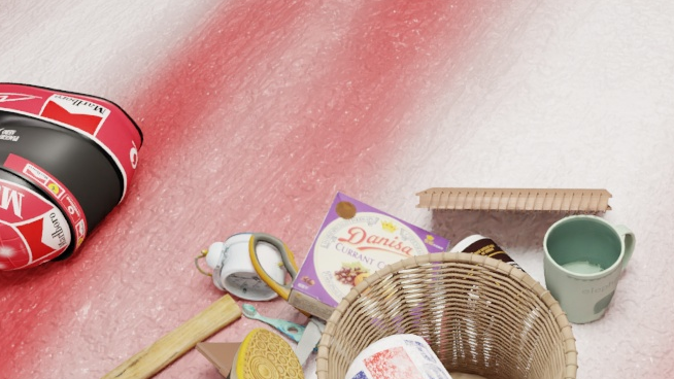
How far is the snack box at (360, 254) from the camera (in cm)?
106.8
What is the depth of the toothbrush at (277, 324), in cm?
110.5
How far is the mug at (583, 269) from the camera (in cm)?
103.3
